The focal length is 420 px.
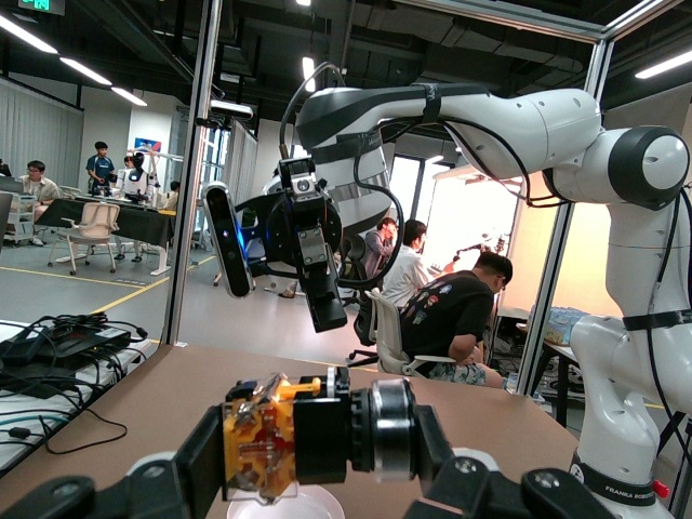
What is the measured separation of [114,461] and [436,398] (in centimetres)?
87.5

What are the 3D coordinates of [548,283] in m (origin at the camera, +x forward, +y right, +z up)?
(1.447, 0.691, -0.068)

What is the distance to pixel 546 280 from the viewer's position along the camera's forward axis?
4.763 ft

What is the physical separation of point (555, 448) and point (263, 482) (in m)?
1.177

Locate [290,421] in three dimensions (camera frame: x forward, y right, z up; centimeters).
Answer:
(14.2, -2.0, -5.3)

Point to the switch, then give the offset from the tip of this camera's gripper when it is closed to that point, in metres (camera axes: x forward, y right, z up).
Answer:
(262,448), offset (-0.024, -0.019, 0.001)

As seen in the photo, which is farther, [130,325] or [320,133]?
[130,325]

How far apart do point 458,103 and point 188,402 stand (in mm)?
885

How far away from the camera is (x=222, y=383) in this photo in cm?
112.8

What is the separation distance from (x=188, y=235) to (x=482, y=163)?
0.990 metres

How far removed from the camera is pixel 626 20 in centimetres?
117.9

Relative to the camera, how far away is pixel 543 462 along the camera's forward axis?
3.297ft

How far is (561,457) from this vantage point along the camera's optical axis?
103.9cm

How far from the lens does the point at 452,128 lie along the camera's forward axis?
549mm

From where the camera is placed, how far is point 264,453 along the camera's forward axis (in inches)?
5.50

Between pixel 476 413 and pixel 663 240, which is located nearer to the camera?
pixel 663 240

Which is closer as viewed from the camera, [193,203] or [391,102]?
[391,102]

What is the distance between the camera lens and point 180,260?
50.52 inches
